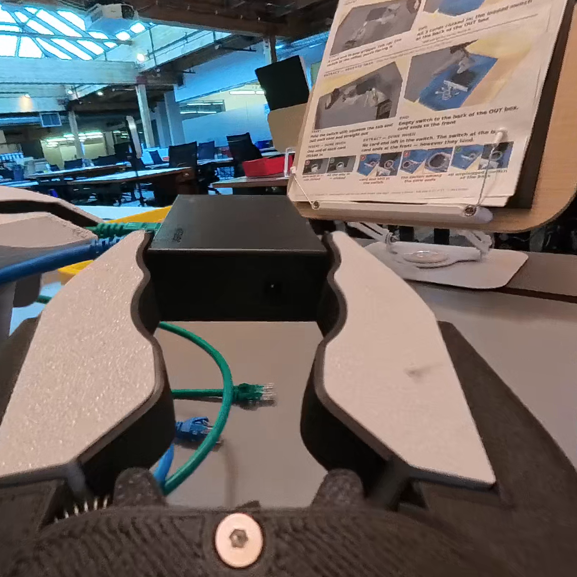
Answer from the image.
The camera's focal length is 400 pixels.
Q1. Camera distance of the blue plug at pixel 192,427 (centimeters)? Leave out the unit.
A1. 28.3

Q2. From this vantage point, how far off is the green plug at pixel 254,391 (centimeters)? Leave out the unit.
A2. 31.5

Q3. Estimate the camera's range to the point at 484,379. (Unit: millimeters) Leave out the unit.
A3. 84

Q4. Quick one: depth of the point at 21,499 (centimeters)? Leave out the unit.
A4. 5.5

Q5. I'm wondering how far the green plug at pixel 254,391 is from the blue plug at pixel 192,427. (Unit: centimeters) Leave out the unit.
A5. 5.5

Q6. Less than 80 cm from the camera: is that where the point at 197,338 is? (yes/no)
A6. Yes.

